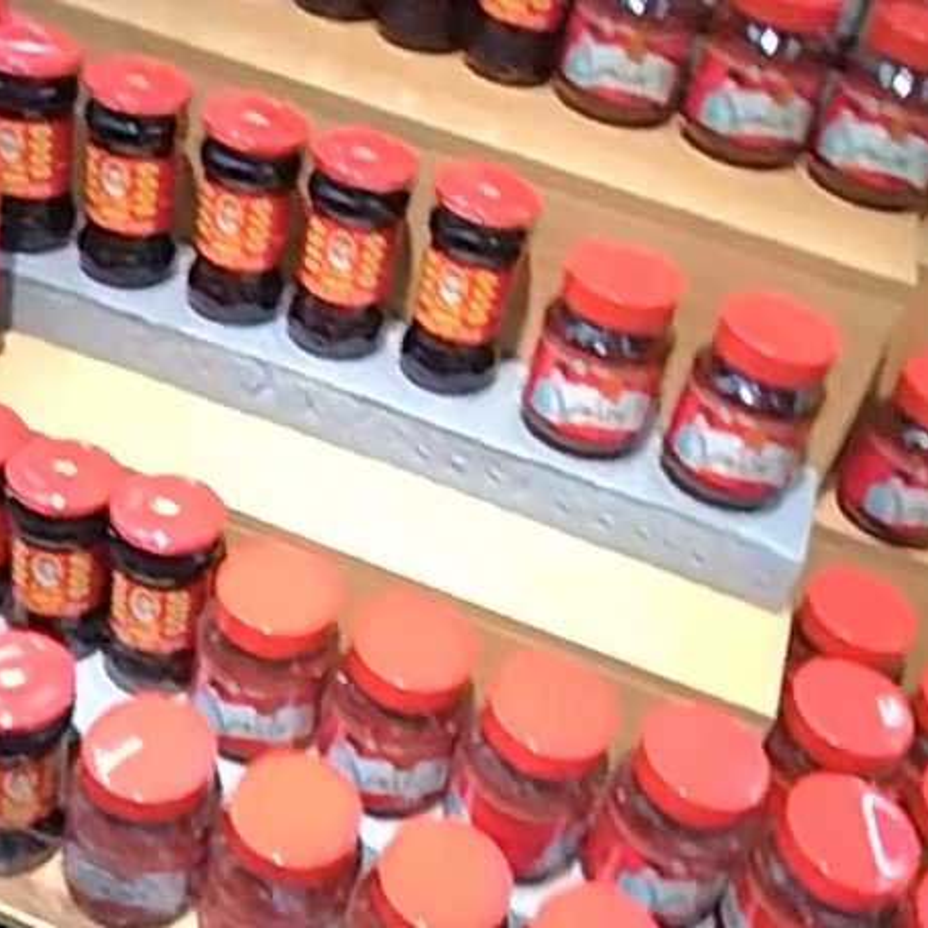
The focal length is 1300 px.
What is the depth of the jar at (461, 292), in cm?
83.1
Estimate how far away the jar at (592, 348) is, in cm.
81.1
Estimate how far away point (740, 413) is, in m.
0.762
